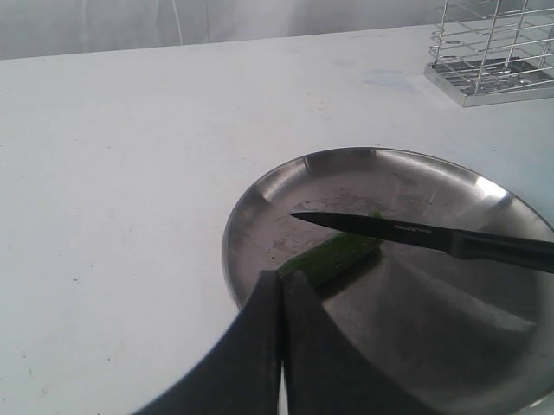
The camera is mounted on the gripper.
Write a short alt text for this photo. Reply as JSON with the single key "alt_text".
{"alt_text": "A dark knife and a green vegetable in a round metal pan on a white table, with a wire rack in the background."}
The vegetable seen at (333, 254) vs pixel (314, 358), which is nearer the lens?
The nearer one is pixel (314, 358).
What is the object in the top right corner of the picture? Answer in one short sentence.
It is a metal wire rack or basket.
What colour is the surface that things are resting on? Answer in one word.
White
How far does pixel (510, 89) lie from the point of view of this shot?
Pixel (510, 89) sits about 54.2 cm away.
